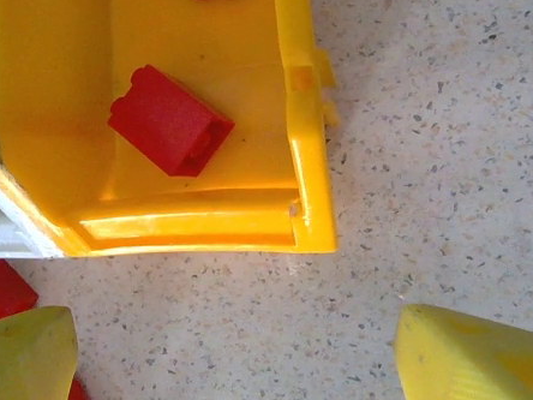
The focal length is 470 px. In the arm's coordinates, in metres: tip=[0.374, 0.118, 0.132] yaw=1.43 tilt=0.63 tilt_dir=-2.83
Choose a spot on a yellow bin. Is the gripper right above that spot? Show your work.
Yellow bin: pixel (202, 222)
Where the gripper would land: (318, 259)
Gap right in the image ~ -0.038 m
Gap up in the image ~ 0.018 m
Image right, in the arm's axes = (cos(yaw), sin(yaw)) = (cos(1.43), sin(1.43)) = (0.140, 0.990)
Image up, in the arm's axes = (-sin(yaw), cos(yaw)) = (-0.990, 0.140)
Move = gap right * image right + gap up * image up = -0.038 * (0.140, 0.990) + 0.018 * (-0.990, 0.140) = (-0.023, -0.035) m
New position = tip + move = (0.374, 0.118) + (-0.023, -0.035) = (0.351, 0.083) m
Length of the move = sqrt((-0.023)**2 + (-0.035)**2) = 0.042 m
Lined up (within 0.02 m)? 0.042 >= 0.02, so no
